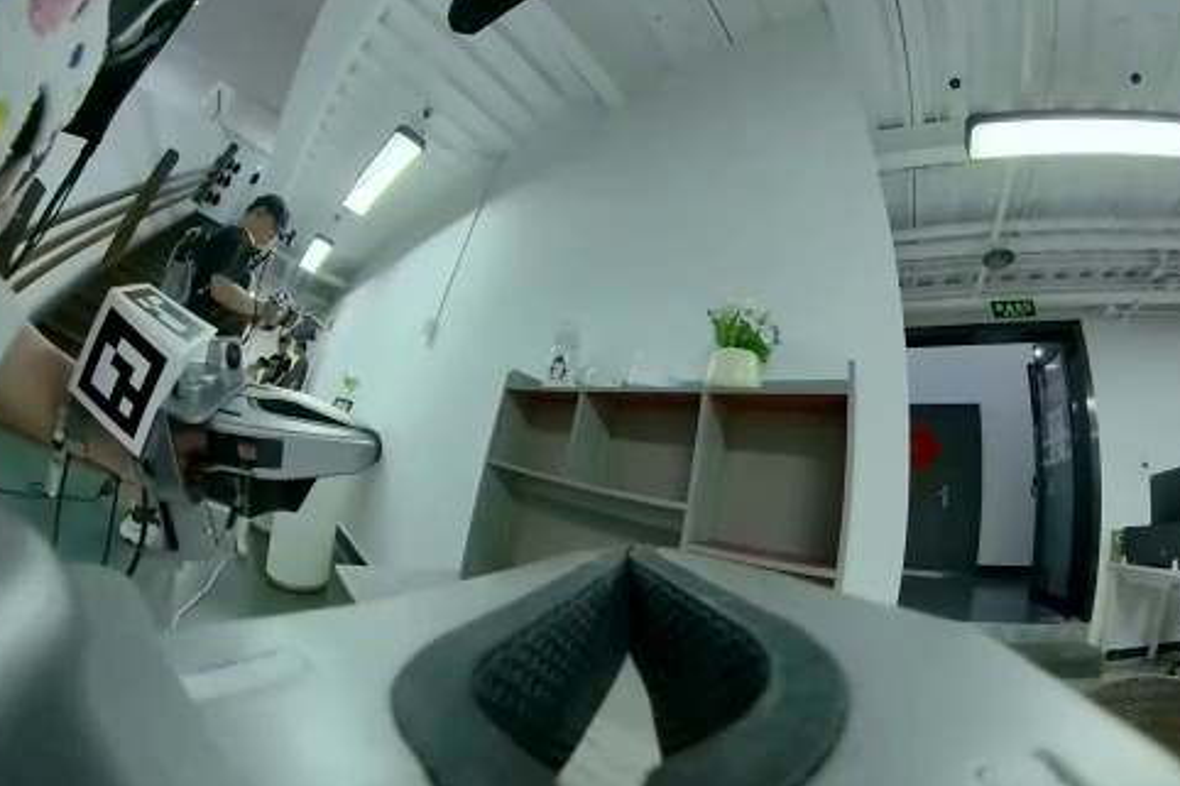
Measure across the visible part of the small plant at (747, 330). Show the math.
Physical span ≈ 14.4 cm
Edges: (709, 315), (777, 342)
Span in pixels = √((777 − 709)² + (342 − 315)²) = 73 px
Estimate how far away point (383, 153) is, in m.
1.668
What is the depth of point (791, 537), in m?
0.586
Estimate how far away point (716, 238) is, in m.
0.932
